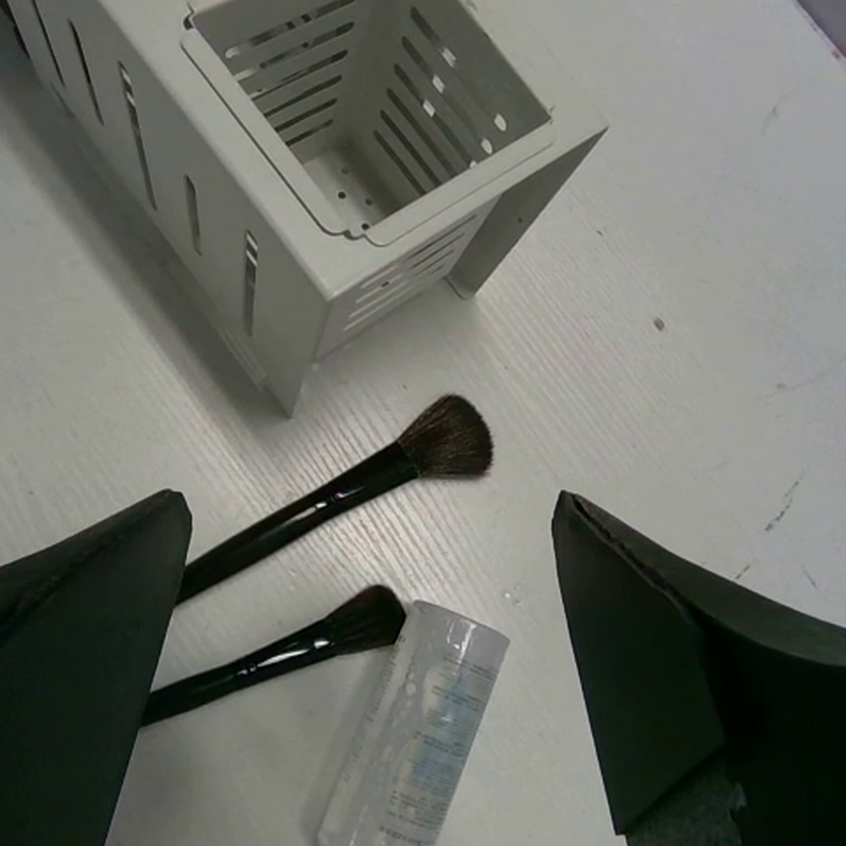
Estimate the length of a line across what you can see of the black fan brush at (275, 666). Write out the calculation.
Physical span ~ 9.8 cm
Opposite edges: (168, 718), (401, 606)
Apparent span = sqrt((401 - 168)**2 + (718 - 606)**2) = 259 px
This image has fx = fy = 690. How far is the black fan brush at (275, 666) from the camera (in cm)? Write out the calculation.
Distance = focal length * physical span / apparent span = 690 * 9.8 / 259 = 26.1 cm
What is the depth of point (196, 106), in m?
0.177
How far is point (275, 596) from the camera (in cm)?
28.0
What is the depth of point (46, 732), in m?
0.092
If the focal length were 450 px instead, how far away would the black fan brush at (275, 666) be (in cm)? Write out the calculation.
Distance = focal length * physical span / apparent span = 450 * 9.8 / 259 = 17.0 cm
